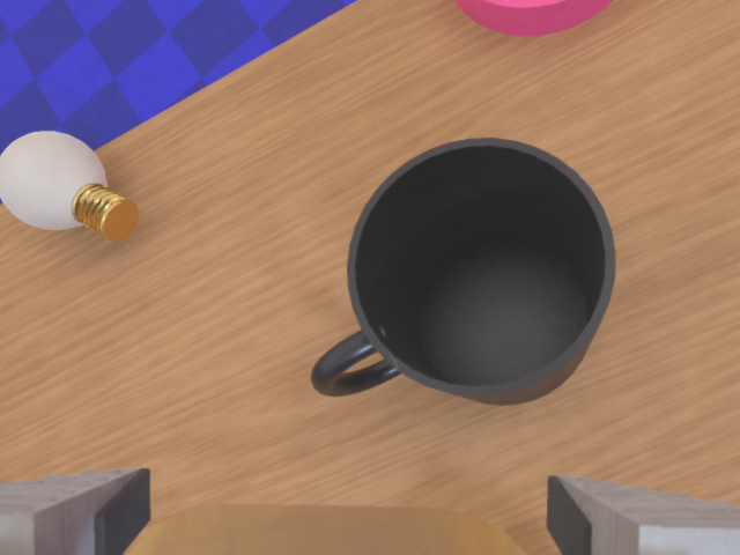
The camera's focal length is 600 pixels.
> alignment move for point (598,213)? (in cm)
right by 7.6, up by 7.1
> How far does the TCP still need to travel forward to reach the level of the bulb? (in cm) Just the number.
18.8
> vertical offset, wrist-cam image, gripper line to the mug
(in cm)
up by 4.5
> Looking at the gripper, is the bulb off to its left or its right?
left
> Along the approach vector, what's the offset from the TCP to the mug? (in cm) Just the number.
15.4
